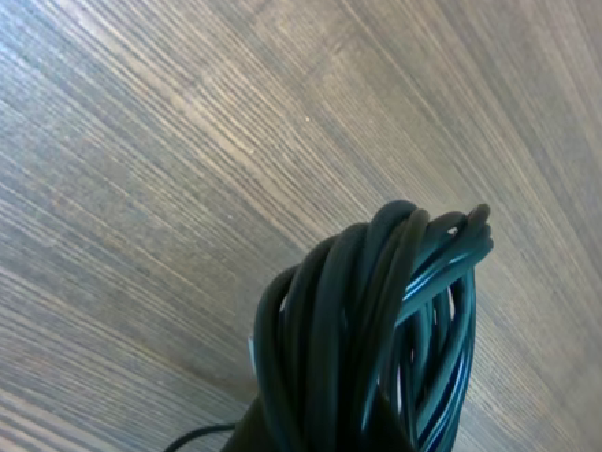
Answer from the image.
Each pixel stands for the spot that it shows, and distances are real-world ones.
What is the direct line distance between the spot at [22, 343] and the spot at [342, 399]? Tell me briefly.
That's roughly 0.158 m.
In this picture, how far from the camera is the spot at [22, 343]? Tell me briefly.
That's 0.178 m.
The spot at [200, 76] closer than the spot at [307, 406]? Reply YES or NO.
NO
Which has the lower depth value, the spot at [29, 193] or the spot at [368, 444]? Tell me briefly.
That would be the spot at [368, 444].
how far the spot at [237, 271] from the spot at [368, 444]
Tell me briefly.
About 0.157 m, straight-line.
